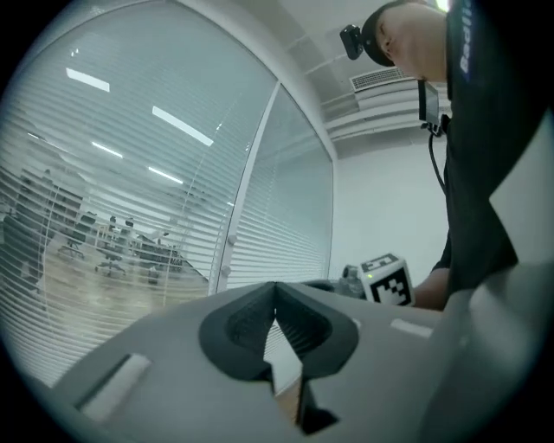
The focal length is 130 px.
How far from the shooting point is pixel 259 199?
0.50 metres

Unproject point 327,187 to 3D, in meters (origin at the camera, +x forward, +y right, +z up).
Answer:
(1.018, 0.418, 0.270)

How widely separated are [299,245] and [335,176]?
0.86 meters

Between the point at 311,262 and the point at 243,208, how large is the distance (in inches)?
21.37

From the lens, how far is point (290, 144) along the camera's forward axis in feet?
2.23

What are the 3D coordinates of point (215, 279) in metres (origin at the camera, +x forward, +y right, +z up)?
(0.360, -0.190, -0.185)

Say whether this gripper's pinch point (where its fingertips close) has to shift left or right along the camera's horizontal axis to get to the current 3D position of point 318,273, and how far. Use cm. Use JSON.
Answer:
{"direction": "right", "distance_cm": 28.2}

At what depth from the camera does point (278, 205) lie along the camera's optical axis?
580mm

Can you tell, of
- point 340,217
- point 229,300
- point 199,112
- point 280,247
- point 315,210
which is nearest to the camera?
point 229,300

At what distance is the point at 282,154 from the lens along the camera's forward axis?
0.63 metres

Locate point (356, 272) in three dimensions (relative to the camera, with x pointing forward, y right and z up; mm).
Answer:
(188, 131, -86)

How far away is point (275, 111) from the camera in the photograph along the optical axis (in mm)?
599

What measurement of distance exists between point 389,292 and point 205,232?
426 millimetres

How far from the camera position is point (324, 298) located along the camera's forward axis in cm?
7.1

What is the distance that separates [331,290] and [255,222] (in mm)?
353

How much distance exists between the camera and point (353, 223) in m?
1.02

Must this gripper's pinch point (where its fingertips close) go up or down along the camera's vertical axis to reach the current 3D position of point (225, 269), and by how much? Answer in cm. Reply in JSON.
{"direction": "down", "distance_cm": 10.2}

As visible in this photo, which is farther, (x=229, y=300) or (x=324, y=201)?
(x=324, y=201)

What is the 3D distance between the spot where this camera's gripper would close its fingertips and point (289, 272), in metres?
0.55

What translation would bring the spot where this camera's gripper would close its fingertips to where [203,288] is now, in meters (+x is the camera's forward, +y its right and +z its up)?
(0.227, -0.227, -0.154)

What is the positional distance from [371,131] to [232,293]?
68.37 inches

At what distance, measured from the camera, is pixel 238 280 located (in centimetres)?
41.9

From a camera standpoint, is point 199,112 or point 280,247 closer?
point 199,112

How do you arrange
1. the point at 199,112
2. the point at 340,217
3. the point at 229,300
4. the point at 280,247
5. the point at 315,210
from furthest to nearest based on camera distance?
the point at 340,217 → the point at 315,210 → the point at 280,247 → the point at 199,112 → the point at 229,300

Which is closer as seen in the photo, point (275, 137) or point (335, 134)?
point (275, 137)

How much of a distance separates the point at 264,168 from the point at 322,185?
1.895 feet

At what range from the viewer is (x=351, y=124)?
1138 millimetres
